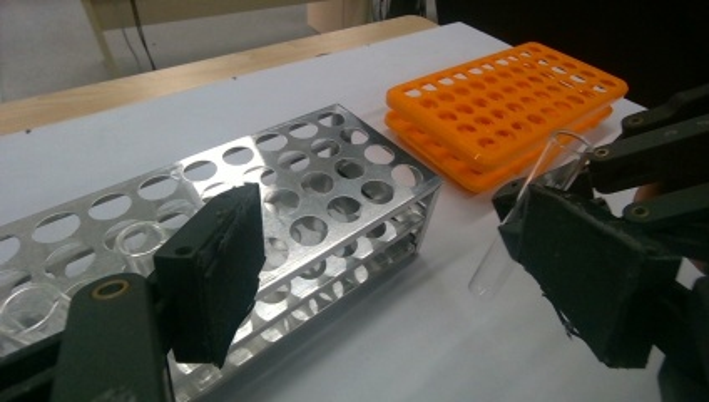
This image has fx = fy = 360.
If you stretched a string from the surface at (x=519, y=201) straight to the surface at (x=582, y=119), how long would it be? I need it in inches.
Roughly 10.0 in

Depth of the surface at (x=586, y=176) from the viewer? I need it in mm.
Roughly 152 mm

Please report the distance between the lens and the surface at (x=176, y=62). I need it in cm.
Roughly 183.1 cm

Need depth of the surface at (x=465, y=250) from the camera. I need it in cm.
Roughly 27.2 cm

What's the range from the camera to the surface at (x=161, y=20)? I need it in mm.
Roughly 1329 mm

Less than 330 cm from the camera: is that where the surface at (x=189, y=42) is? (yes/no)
Yes

